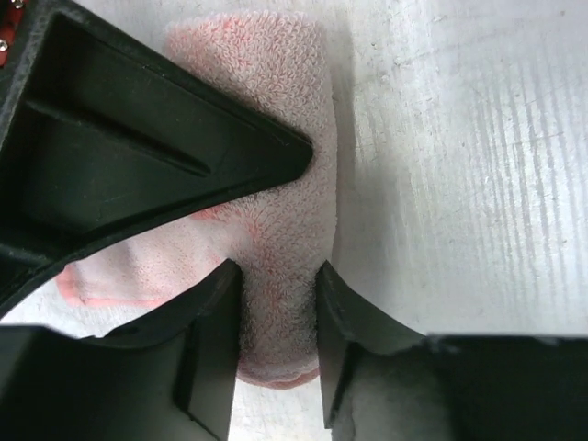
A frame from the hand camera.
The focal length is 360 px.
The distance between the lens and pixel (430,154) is 13.9 cm.
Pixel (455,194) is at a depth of 13.9 cm.
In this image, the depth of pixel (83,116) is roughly 9.5 cm.
